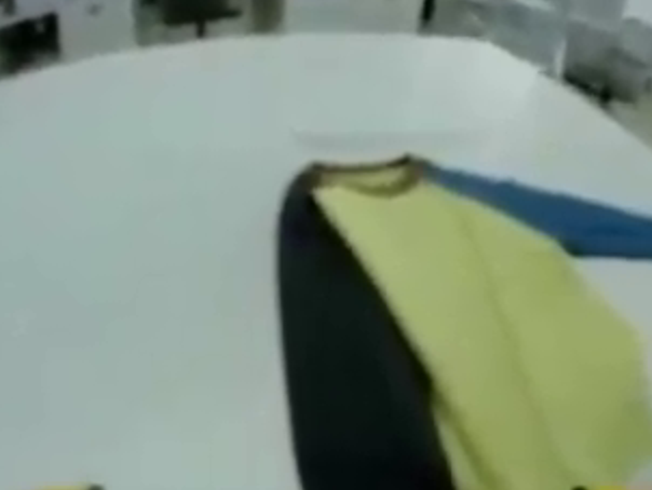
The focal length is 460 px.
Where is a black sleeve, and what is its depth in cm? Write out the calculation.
Position in the image: (359, 422)
Edges: (291, 413), (430, 384)
Size in pixels = sqrt((430 - 291)^2 + (413 - 384)^2) = 142 px
Actual size: about 10.2 cm
Depth = focal length * actual size / size in pixels = 460 * 10.2 / 142 = 33.0 cm
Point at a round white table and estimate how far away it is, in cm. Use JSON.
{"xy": [14, 249], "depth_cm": 40.4}
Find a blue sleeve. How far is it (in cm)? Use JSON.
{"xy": [575, 221], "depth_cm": 51.8}
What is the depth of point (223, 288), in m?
0.392
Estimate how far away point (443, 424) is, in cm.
30.9
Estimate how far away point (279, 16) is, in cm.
214.8
